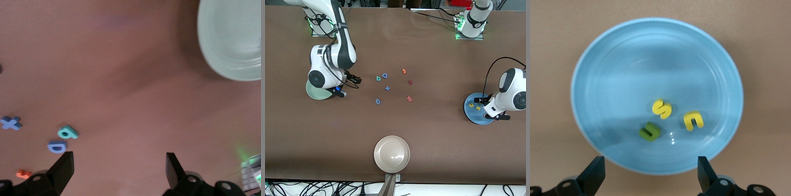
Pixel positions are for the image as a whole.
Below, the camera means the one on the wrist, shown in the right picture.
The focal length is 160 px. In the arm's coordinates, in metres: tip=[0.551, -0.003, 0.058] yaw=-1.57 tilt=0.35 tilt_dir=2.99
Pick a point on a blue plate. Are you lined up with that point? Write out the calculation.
Blue plate: pixel (611, 61)
Spot straight below the gripper: (655, 130)
Error right in the picture ≈ -0.049 m
Error up in the picture ≈ 0.090 m
Picture right, in the arm's axes = (cos(yaw), sin(yaw)) = (cos(-1.57), sin(-1.57)) = (0.001, -1.000)
Picture up, in the arm's axes = (-sin(yaw), cos(yaw)) = (1.000, 0.001)
Move = error right × picture right + error up × picture up = -0.049 × (0.001, -1.000) + 0.090 × (1.000, 0.001) = (0.090, 0.049) m
Target = tip + move = (0.551, -0.003) + (0.090, 0.049) = (0.641, 0.046) m
Distance to move = √(0.090² + 0.049²) = 0.102 m
Lined up (within 0.02 m)? 0.102 ≥ 0.02, so no
